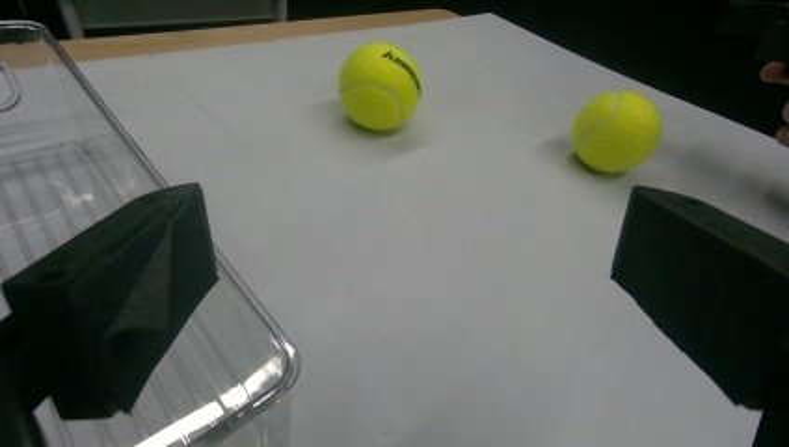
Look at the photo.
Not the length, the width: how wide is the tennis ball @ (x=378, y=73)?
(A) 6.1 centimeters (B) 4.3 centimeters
A
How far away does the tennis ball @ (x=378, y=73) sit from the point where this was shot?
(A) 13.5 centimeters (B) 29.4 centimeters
B
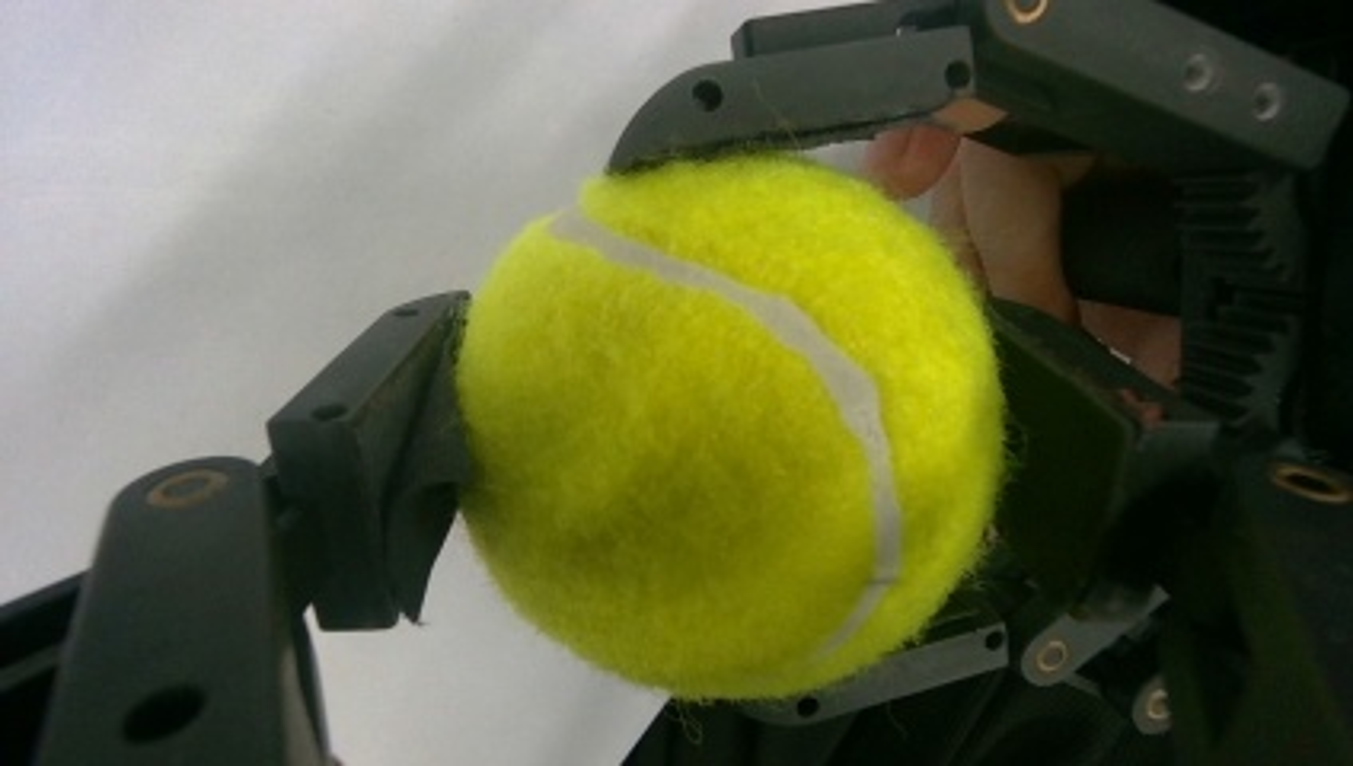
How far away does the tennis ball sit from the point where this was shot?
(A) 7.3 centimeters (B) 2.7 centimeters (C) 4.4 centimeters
A
